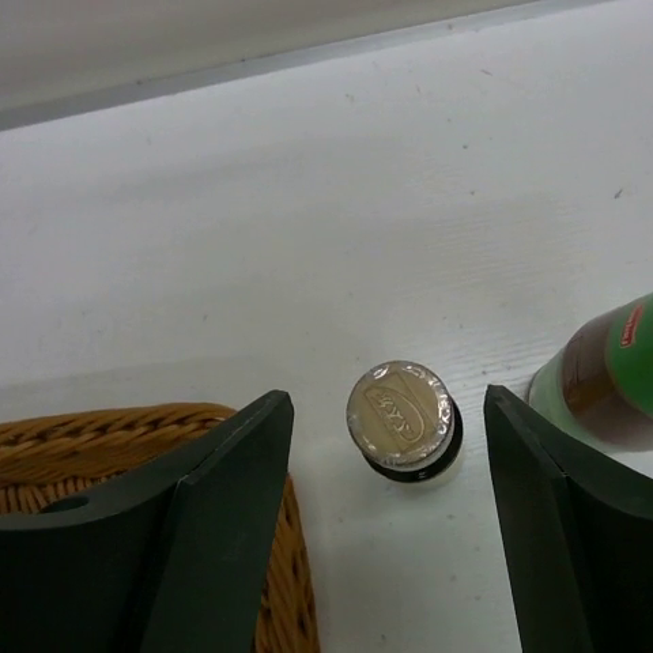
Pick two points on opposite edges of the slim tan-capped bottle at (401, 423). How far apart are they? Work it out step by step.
Actual size: about 2.7 cm
Endpoints: (361, 451), (448, 392)
Apparent size = sqrt((448 - 361)^2 + (451 - 392)^2) = 105 px
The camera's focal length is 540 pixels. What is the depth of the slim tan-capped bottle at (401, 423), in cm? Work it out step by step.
Distance from the camera = focal length * actual size / apparent size = 540 * 2.7 / 105 = 13.9 cm
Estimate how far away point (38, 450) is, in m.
0.237
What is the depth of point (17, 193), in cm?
34.3
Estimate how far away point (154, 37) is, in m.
0.361
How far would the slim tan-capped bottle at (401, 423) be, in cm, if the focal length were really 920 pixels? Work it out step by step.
Distance from the camera = focal length * actual size / apparent size = 920 * 2.7 / 105 = 23.7 cm
